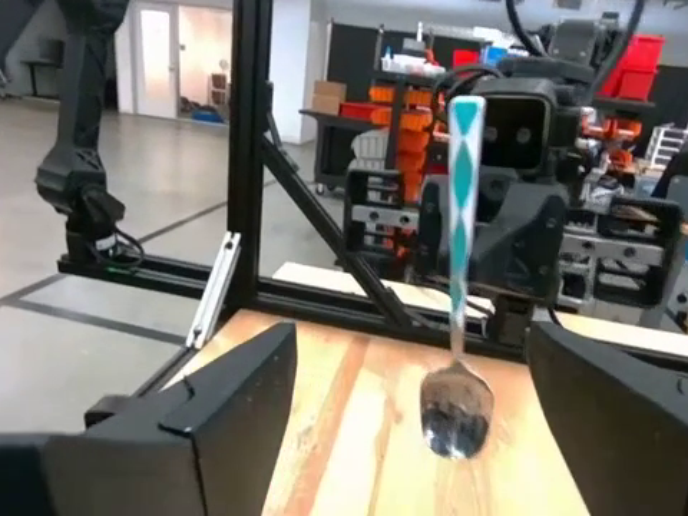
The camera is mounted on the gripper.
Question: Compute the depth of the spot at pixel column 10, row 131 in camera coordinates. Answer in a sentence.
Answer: Measured from the camera, the spot at pixel column 10, row 131 is 543.5 cm away.

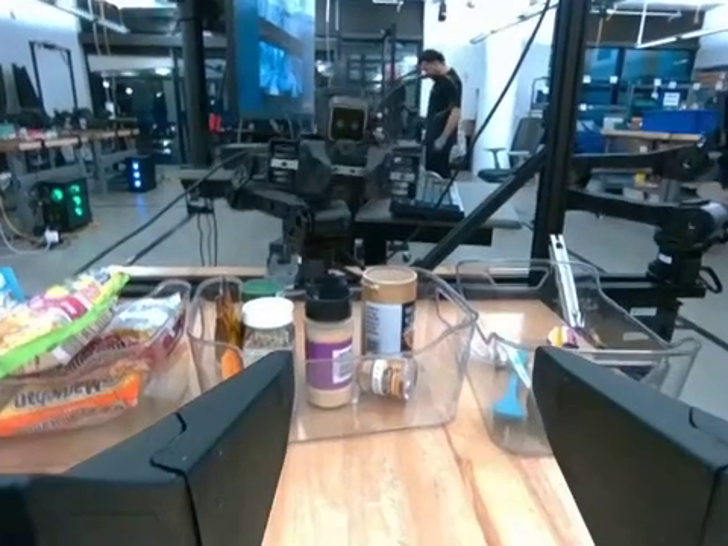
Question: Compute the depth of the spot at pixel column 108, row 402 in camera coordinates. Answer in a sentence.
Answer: Measured from the camera, the spot at pixel column 108, row 402 is 41.3 cm away.

